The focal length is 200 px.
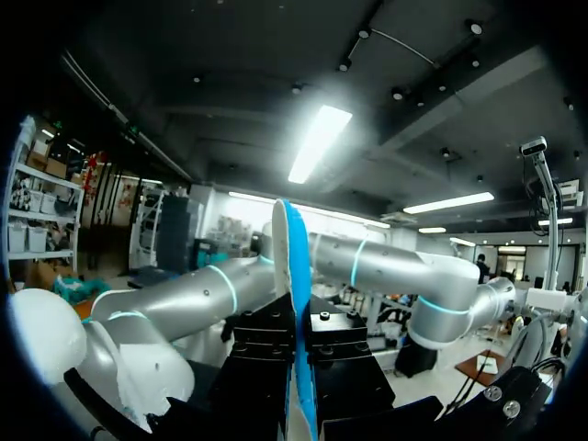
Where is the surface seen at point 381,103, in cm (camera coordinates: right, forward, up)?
(97.6, 182.8, 146.1)

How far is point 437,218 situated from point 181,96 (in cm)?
643.1

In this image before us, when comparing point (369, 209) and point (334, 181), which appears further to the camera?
point (369, 209)

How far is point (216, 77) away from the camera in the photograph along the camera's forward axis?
5.901 feet

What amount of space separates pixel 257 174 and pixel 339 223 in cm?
245.3

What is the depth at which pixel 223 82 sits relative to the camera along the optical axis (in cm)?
188.7

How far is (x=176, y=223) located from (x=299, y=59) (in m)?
2.073

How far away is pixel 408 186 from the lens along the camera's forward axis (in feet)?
11.429

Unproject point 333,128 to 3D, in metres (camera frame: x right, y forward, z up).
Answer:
(0.353, 1.807, 1.011)

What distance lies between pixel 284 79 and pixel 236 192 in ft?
11.087

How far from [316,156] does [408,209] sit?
2.639 m

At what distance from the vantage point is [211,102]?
227.8cm

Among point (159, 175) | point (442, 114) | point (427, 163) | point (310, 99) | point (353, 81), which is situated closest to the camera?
point (442, 114)

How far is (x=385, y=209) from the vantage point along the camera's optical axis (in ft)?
15.763

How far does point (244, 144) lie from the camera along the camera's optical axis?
11.319 ft

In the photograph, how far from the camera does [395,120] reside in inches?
75.64

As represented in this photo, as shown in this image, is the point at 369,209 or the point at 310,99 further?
the point at 369,209

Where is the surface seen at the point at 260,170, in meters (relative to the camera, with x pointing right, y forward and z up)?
(-0.944, 4.485, 1.339)

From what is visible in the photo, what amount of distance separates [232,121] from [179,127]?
1.375 meters

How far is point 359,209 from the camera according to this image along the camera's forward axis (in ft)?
15.622

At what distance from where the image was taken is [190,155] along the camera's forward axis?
368.6cm

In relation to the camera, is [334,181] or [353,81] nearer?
[353,81]

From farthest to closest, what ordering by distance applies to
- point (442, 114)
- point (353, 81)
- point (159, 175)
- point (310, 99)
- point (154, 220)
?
point (159, 175) → point (154, 220) → point (310, 99) → point (353, 81) → point (442, 114)
